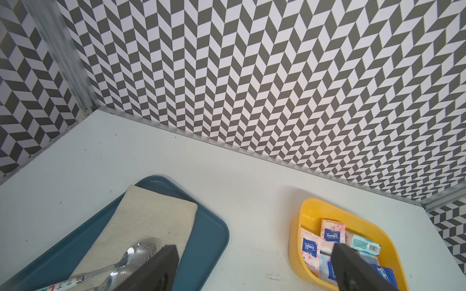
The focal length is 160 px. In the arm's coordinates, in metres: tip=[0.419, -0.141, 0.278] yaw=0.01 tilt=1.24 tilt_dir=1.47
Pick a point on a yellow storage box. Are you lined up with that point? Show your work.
Yellow storage box: pixel (296, 226)
Spot straight below the gripper: (196, 290)
Gap right in the picture ~ 0.187 m
Gap up in the picture ~ 0.103 m
Picture right, in the arm's axes = (cos(yaw), sin(yaw)) = (cos(0.01), sin(0.01)) = (1.000, 0.010)
Picture up, in the arm's axes = (-sin(yaw), cos(yaw)) = (-0.010, 1.000)
Move = gap right * picture right + gap up * picture up = 0.187 * (1.000, 0.010) + 0.103 * (-0.010, 1.000) = (0.186, 0.105) m
Target = tip + move = (0.419, -0.141) + (0.186, 0.105) = (0.605, -0.036) m
Length of the move = sqrt(0.186**2 + 0.105**2) = 0.214 m
Lined up (within 0.02 m)? 0.214 >= 0.02, so no
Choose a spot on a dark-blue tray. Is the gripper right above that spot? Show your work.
Dark-blue tray: pixel (209, 239)
Spot straight below the gripper: (196, 290)
Gap right in the picture ~ 0.013 m
Gap up in the picture ~ 0.079 m
Picture right, in the arm's axes = (cos(yaw), sin(yaw)) = (cos(0.01), sin(0.01)) = (1.000, 0.010)
Picture up, in the arm's axes = (-sin(yaw), cos(yaw)) = (-0.010, 1.000)
Move = gap right * picture right + gap up * picture up = 0.013 * (1.000, 0.010) + 0.079 * (-0.010, 1.000) = (0.012, 0.079) m
Target = tip + move = (0.419, -0.141) + (0.012, 0.079) = (0.431, -0.062) m
Length of the move = sqrt(0.012**2 + 0.079**2) = 0.080 m
Lined up (within 0.02 m)? 0.080 >= 0.02, so no
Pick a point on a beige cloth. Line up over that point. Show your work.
Beige cloth: pixel (156, 216)
Spot straight below the gripper: (196, 290)
Gap right in the picture ~ -0.098 m
Gap up in the picture ~ 0.104 m
Picture right, in the arm's axes = (cos(yaw), sin(yaw)) = (cos(0.01), sin(0.01)) = (1.000, 0.010)
Picture up, in the arm's axes = (-sin(yaw), cos(yaw)) = (-0.010, 1.000)
Move = gap right * picture right + gap up * picture up = -0.098 * (1.000, 0.010) + 0.104 * (-0.010, 1.000) = (-0.099, 0.103) m
Target = tip + move = (0.419, -0.141) + (-0.099, 0.103) = (0.320, -0.038) m
Length of the move = sqrt((-0.099)**2 + 0.103**2) = 0.143 m
Lined up already (within 0.02 m)? 0.143 >= 0.02, so no
